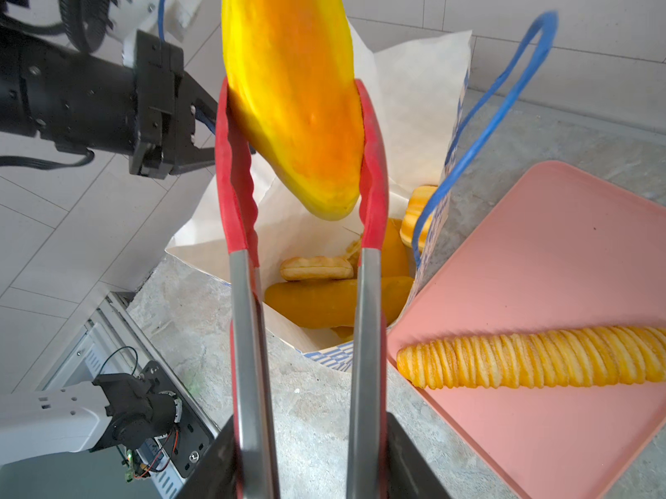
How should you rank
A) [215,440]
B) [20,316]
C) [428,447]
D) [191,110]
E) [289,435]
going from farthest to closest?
[20,316] → [289,435] → [428,447] → [191,110] → [215,440]

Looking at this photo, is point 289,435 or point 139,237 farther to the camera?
point 139,237

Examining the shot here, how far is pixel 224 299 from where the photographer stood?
0.53 meters

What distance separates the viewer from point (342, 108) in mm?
110

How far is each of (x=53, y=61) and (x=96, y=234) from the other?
1.577 feet

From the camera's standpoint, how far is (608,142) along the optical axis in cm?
45.4

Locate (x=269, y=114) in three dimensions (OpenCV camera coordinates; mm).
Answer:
(-24, -45, 103)

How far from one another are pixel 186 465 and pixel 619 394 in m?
0.60

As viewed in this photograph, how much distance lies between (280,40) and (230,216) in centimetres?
5.9

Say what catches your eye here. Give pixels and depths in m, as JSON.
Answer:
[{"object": "baguette", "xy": [552, 359], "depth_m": 0.344}, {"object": "tray", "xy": [573, 241], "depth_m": 0.410}]

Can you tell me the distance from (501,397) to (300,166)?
0.40 meters

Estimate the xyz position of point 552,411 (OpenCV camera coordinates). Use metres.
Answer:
(0.263, 0.184, 0.349)

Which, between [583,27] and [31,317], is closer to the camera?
[583,27]

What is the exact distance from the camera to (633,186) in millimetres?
423

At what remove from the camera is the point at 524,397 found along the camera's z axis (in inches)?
14.19

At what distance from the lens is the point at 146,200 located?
1.893 feet

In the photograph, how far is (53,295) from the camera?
0.52m

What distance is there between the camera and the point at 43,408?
28.1cm
